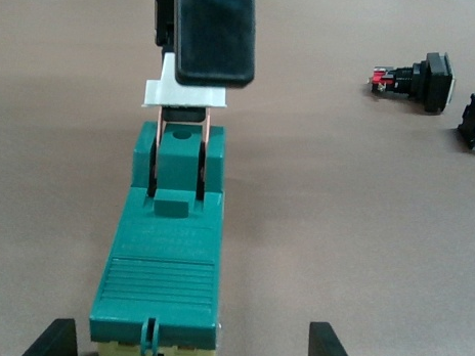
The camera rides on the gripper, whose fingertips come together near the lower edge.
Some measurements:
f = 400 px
Where does the load switch near (162, 272) sit, left or right, with respect to the gripper?
[A] left
[B] right

[A]

wrist camera: gripper needs up or down to point at the load switch near (162, 272)?
[A] up
[B] down

[A]

